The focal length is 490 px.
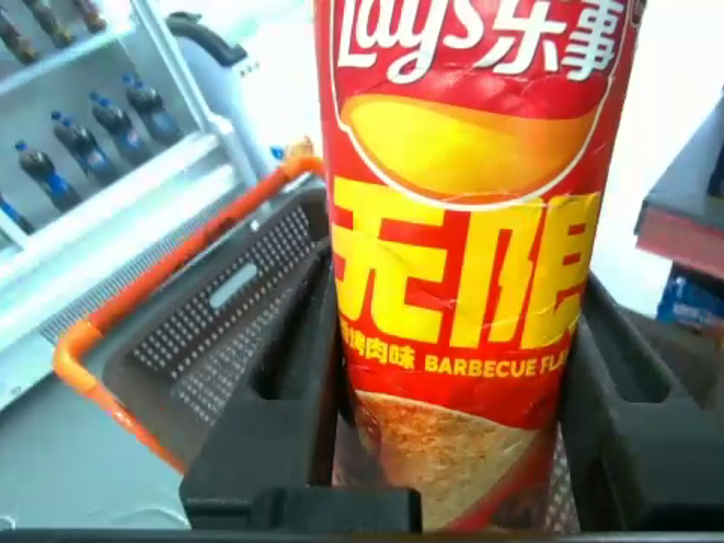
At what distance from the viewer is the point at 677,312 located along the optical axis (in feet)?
2.527

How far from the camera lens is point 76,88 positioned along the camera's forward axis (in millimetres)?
1660

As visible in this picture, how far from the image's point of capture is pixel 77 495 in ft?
4.879

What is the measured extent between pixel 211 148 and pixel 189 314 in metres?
1.220

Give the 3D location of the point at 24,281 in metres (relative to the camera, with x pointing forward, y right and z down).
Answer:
(1.609, -1.015, 0.031)

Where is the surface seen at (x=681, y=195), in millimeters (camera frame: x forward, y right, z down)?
(476, 319, -76)

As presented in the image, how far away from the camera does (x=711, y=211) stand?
45.6 centimetres

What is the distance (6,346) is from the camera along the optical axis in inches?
65.63

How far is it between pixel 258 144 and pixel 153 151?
377 millimetres

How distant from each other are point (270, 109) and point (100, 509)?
1.386 m

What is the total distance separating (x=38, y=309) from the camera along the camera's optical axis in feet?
5.327

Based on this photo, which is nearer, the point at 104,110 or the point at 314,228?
the point at 314,228

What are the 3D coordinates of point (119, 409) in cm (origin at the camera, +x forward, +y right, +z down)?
(54.6, -25.1, 14.5)

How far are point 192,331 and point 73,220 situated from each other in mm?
1203

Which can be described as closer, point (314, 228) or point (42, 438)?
point (314, 228)

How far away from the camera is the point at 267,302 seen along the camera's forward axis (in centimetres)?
68.3

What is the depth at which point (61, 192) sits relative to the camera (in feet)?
5.392

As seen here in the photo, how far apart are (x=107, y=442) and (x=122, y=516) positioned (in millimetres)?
258

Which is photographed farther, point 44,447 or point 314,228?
point 44,447

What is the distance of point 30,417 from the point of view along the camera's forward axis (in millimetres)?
1722

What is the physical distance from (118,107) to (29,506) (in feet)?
3.968
